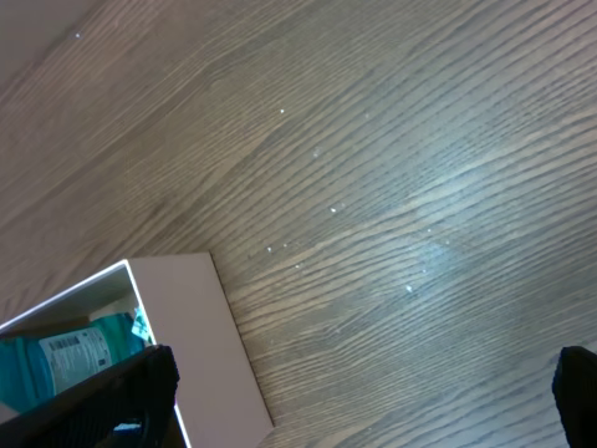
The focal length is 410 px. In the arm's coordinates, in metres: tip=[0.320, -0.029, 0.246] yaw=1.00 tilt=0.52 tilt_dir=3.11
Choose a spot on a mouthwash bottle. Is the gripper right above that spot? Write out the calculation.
Mouthwash bottle: pixel (51, 361)
Going straight down, the gripper lands at: (446, 267)
Error right in the image ~ -0.328 m
Error up in the image ~ -0.086 m
Image right, in the arm's axes = (cos(yaw), sin(yaw)) = (cos(1.00), sin(1.00)) = (0.540, 0.841)
Image up, in the arm's axes = (-sin(yaw), cos(yaw)) = (-0.841, 0.540)
Move = error right * image right + error up * image up = -0.328 * (0.540, 0.841) + (-0.086) * (-0.841, 0.540) = (-0.105, -0.322) m
Goal = tip + move = (0.320, -0.029) + (-0.105, -0.322) = (0.215, -0.351) m
Distance to move = sqrt((-0.105)**2 + (-0.322)**2) = 0.339 m
Lined up (within 0.02 m)? 0.339 >= 0.02, so no
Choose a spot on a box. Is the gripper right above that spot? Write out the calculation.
Box: pixel (202, 336)
Going straight down, the gripper lands at: (446, 267)
Error right in the image ~ -0.206 m
Error up in the image ~ -0.063 m
Image right, in the arm's axes = (cos(yaw), sin(yaw)) = (cos(1.00), sin(1.00)) = (0.540, 0.841)
Image up, in the arm's axes = (-sin(yaw), cos(yaw)) = (-0.841, 0.540)
Move = error right * image right + error up * image up = -0.206 * (0.540, 0.841) + (-0.063) * (-0.841, 0.540) = (-0.058, -0.207) m
Goal = tip + move = (0.320, -0.029) + (-0.058, -0.207) = (0.262, -0.236) m
Distance to move = sqrt((-0.058)**2 + (-0.207)**2) = 0.215 m
Lined up (within 0.02 m)? 0.215 >= 0.02, so no
